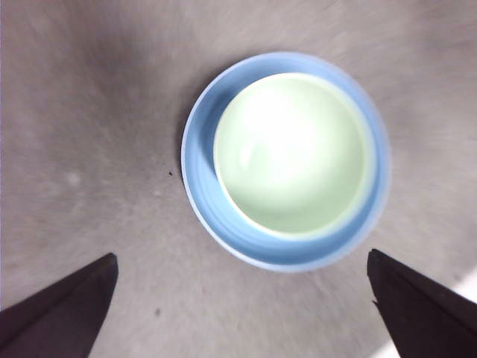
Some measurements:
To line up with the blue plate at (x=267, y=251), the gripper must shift right.
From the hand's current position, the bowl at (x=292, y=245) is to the right.
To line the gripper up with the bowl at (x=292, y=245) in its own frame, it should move 4.5 cm right and 10.0 cm down.
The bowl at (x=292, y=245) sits 32.0 cm from the camera.
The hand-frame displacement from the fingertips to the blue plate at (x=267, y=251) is 2.0 cm right, 10.1 cm down and 16.4 cm forward.
